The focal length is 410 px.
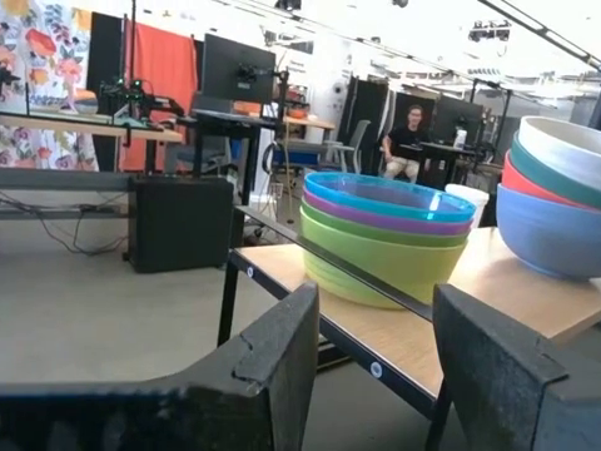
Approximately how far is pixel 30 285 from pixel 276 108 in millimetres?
2312

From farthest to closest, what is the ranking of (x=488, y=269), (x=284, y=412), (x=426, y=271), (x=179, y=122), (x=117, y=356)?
(x=179, y=122) → (x=117, y=356) → (x=488, y=269) → (x=426, y=271) → (x=284, y=412)

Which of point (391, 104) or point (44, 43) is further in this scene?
point (391, 104)

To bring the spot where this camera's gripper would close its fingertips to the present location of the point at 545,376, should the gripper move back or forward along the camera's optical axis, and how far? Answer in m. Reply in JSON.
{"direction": "back", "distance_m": 0.051}

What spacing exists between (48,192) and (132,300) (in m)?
1.185

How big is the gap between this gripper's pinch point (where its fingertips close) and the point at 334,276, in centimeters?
14.4

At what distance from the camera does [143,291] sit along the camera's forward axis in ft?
7.815

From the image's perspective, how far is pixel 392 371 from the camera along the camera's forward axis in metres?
0.185

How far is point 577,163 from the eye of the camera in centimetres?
31.1

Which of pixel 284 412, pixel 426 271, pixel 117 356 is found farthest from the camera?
pixel 117 356

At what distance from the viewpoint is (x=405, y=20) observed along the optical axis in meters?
4.837

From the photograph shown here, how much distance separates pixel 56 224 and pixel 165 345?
1.621 m

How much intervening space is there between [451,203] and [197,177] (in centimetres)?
263.2

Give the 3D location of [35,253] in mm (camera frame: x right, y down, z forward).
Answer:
(-1665, 179, 2723)

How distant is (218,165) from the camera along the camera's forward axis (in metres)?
3.592

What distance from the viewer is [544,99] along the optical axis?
4472mm

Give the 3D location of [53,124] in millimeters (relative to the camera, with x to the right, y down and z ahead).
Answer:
(-1302, -534, 2279)

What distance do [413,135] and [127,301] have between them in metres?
3.086

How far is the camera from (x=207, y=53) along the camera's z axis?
2.779 metres

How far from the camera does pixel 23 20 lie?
3209 mm

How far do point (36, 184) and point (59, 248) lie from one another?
48.1 centimetres

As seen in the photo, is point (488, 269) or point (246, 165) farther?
point (246, 165)

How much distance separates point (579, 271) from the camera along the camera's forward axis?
1.127 ft

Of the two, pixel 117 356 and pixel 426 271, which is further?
pixel 117 356

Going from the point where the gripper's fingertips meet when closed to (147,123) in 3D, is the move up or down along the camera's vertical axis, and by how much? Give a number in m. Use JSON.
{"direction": "up", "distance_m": 0.675}

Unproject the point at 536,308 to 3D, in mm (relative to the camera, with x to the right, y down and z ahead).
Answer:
(170, 60, 274)

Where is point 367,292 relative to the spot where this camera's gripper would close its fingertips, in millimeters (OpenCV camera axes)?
(20, 20, 135)
